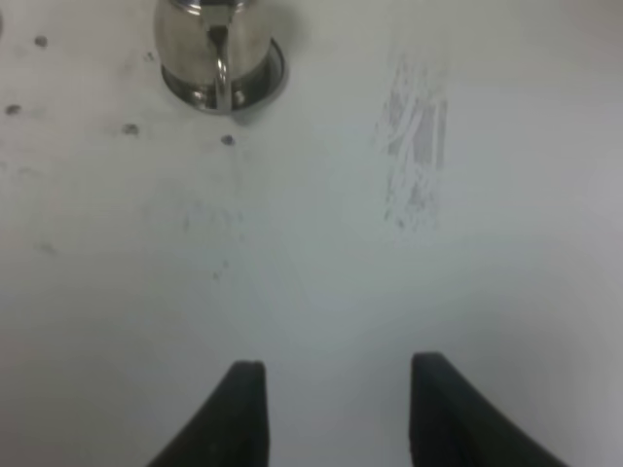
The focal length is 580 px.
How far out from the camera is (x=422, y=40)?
500mm

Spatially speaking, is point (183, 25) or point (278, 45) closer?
point (183, 25)

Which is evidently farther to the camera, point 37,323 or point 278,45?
point 278,45

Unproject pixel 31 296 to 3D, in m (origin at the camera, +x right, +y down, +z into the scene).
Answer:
(-0.173, 0.037, 0.368)

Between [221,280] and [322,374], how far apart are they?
0.291ft

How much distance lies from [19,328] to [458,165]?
0.314 m

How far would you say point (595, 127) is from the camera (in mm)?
460

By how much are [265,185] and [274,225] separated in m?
0.034

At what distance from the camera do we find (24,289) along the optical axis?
0.370 meters

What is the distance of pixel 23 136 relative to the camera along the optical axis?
0.430 metres

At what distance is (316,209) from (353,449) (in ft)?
0.527

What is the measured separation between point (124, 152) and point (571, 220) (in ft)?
1.059

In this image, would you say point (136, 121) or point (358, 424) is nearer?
point (358, 424)

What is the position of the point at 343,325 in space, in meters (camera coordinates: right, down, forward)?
(0.021, 0.056, 0.367)

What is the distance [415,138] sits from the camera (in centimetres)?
44.7

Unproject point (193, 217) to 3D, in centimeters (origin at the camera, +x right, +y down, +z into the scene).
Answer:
(-8.0, -1.3, 40.3)

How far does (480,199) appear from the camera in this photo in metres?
0.421

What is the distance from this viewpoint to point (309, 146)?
0.438 meters

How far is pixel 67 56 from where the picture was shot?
47.1 centimetres

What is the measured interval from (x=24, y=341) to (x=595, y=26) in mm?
513

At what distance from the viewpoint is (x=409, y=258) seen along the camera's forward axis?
39.4 centimetres
